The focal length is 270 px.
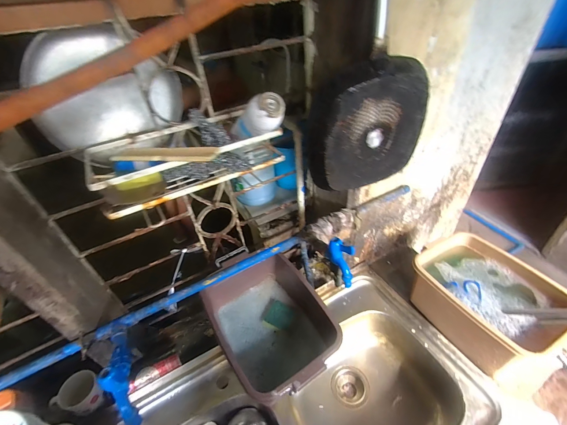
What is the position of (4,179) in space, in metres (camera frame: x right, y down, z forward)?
(-0.460, -0.055, 0.447)

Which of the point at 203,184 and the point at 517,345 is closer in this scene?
the point at 203,184

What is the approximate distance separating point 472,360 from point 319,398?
0.423m

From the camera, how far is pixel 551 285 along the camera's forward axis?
0.662 meters

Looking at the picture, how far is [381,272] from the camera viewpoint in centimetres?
93.7

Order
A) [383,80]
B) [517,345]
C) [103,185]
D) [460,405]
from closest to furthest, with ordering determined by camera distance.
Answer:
[103,185], [383,80], [517,345], [460,405]

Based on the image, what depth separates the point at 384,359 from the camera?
84.2 cm

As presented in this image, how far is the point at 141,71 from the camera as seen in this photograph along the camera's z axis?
49.5 cm

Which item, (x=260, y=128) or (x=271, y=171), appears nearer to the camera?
(x=260, y=128)

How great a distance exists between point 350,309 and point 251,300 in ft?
1.016

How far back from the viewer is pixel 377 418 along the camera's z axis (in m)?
0.757

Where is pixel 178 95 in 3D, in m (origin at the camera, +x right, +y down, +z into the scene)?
(-0.222, -0.249, 0.576)

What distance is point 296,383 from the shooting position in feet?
1.753

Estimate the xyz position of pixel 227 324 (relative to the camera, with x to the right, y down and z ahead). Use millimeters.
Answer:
(-156, 313, 757)

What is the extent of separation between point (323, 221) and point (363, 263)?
0.324m

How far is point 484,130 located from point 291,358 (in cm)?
88.3

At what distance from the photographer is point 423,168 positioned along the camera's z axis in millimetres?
797

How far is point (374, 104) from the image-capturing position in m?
0.514

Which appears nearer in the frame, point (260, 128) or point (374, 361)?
point (260, 128)

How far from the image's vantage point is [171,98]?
606 mm

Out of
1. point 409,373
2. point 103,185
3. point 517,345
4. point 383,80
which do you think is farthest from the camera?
point 409,373

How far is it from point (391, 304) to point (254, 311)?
420 millimetres

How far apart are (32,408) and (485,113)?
4.669ft
